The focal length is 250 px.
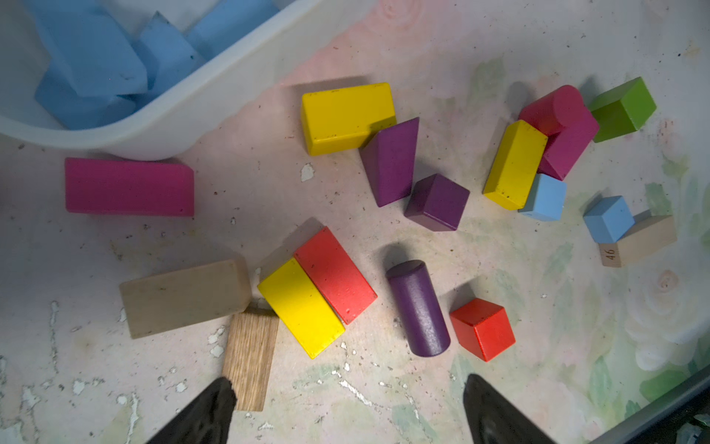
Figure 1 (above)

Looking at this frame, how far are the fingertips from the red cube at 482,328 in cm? 13.0 centimetres
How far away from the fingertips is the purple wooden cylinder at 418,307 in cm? 8.8 centimetres
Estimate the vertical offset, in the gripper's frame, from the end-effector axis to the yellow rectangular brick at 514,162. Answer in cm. up by 4.9 centimetres
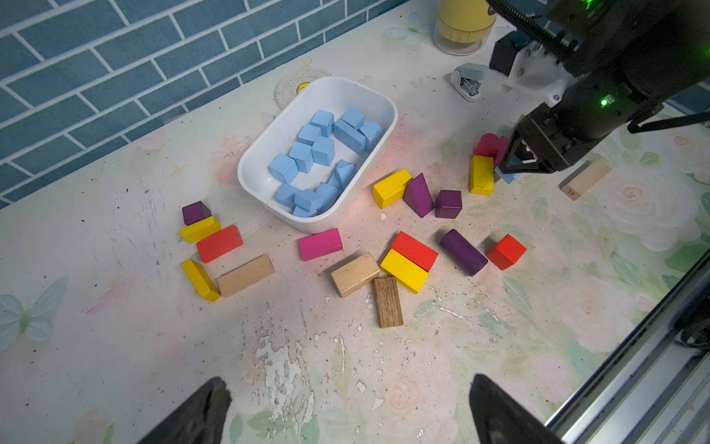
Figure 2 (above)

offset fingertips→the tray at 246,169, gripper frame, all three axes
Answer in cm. left by 14.6 centimetres, up by 0.8 centimetres, forward by 30.3 centimetres
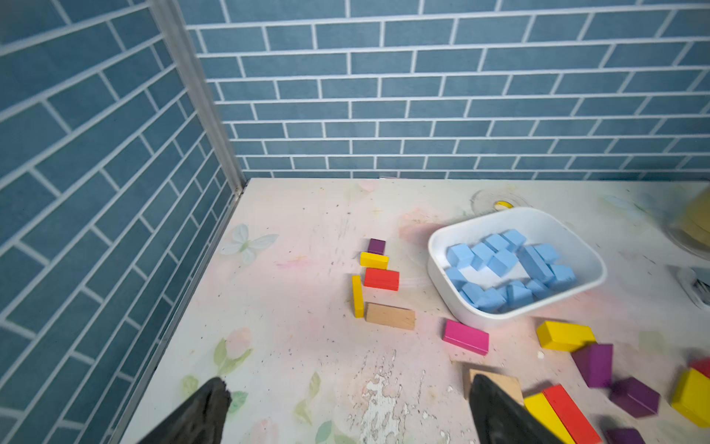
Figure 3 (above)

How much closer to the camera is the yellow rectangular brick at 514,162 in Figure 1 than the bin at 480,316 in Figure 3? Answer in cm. 13.9 centimetres
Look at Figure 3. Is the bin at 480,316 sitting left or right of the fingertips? right
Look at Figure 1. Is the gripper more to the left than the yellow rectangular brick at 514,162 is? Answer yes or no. yes
